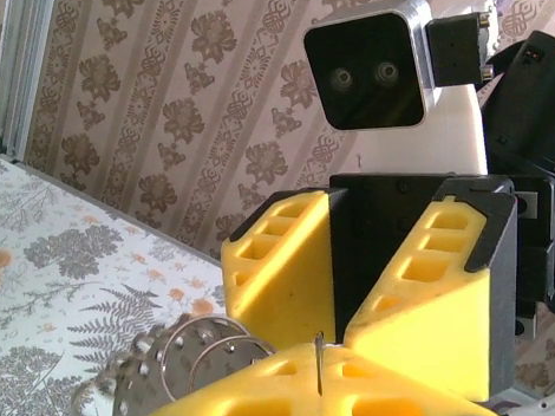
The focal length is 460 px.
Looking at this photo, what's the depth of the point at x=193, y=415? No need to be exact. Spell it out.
sixty-seven millimetres
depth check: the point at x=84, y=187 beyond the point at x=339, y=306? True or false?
true
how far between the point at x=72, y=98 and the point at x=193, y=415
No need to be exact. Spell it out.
seven hundred sixty-five millimetres
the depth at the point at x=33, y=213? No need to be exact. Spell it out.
six hundred forty-eight millimetres
